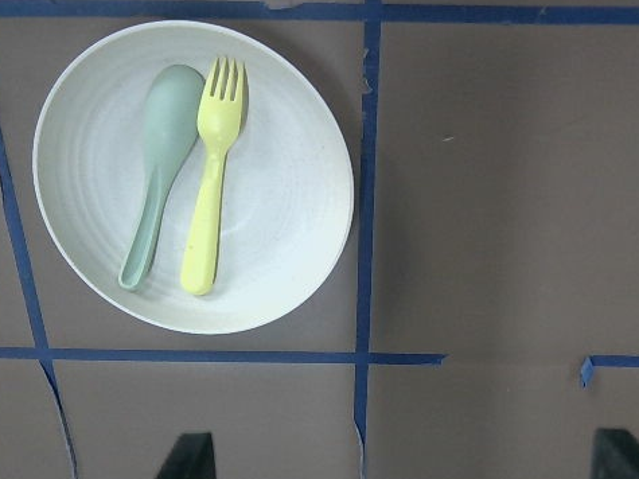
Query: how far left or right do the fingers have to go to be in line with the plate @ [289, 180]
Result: left by 2.4 inches
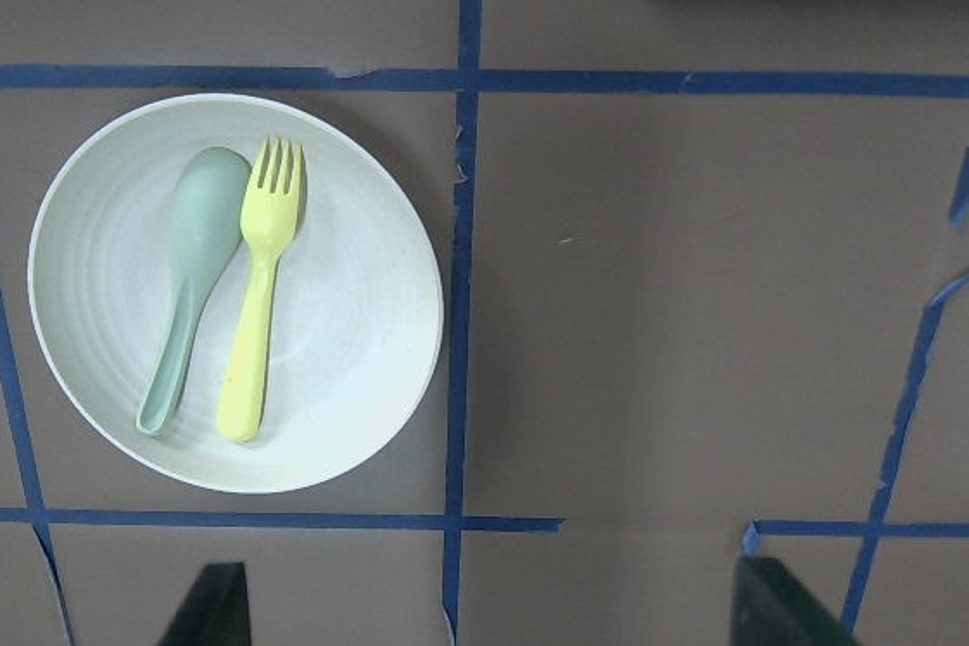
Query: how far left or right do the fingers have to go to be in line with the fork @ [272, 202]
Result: left by 3.5 inches
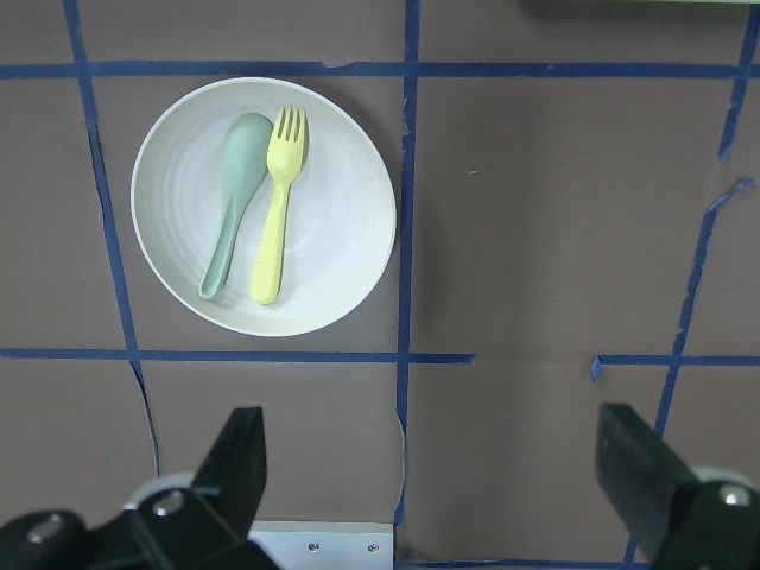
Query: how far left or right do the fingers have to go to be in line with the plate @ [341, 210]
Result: left by 2.2 inches
